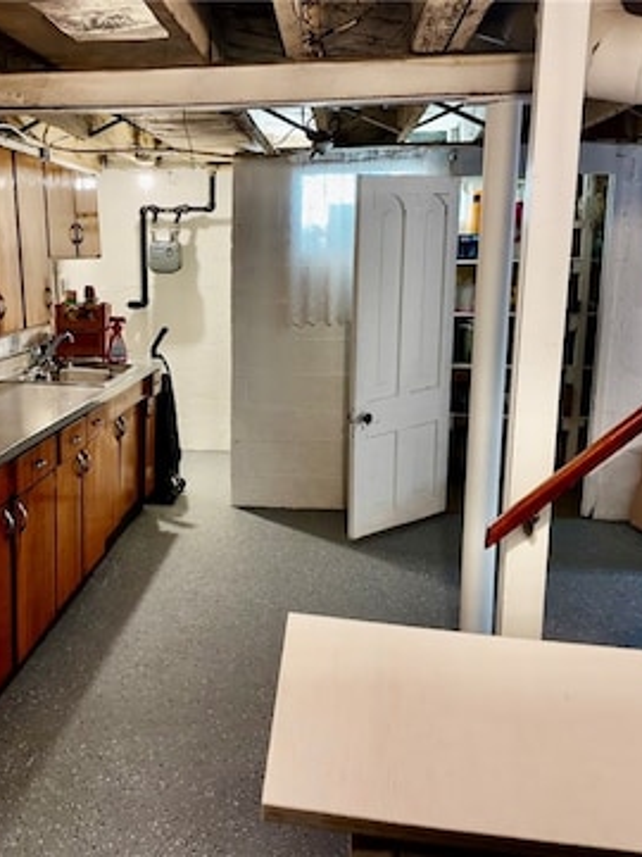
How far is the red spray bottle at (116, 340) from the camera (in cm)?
486.3
